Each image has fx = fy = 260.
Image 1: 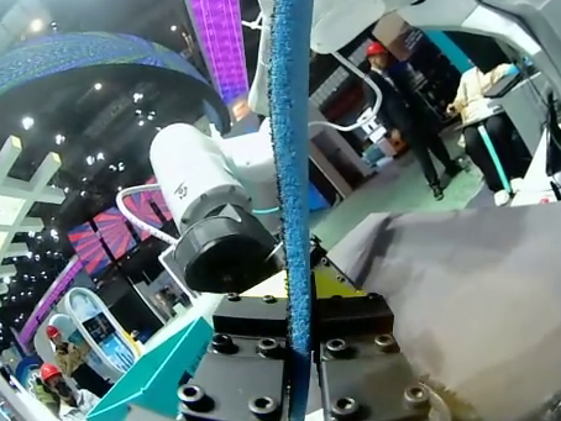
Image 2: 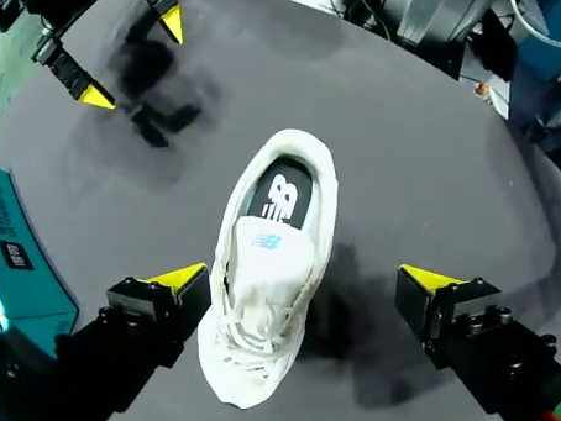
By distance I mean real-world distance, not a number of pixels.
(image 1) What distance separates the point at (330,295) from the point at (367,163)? 587.7 cm.
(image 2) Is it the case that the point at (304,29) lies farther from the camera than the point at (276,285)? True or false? True.
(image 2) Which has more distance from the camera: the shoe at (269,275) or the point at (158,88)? The point at (158,88).
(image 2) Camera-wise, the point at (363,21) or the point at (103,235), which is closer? The point at (103,235).
